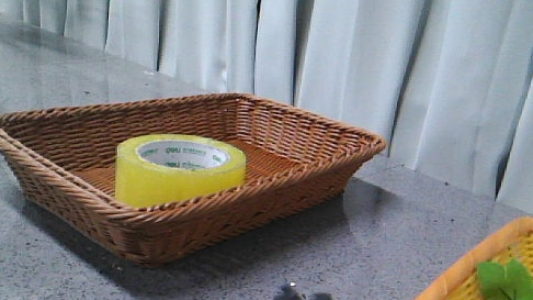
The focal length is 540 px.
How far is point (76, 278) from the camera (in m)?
0.38
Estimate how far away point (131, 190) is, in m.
0.43
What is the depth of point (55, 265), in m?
0.39
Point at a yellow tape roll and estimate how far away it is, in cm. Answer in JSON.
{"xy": [161, 168], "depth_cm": 42.5}
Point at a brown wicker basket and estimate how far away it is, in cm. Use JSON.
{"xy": [40, 136], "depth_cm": 50.4}
